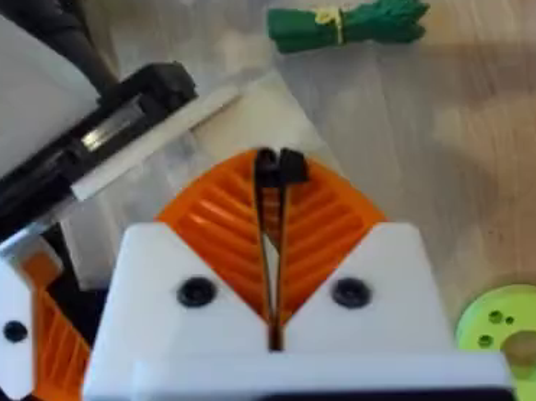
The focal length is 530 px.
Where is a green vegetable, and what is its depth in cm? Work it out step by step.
Location: (351, 22)
Endpoints: (266, 27), (425, 13)
Apparent size = sqrt((425 - 266)**2 + (27 - 13)**2) = 160 px
Actual size ~ 10.2 cm
Distance = focal length * actual size / apparent size = 530 * 10.2 / 160 = 33.8 cm
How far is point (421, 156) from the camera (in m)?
0.366
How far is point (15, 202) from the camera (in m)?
0.194
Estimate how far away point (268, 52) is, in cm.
37.5
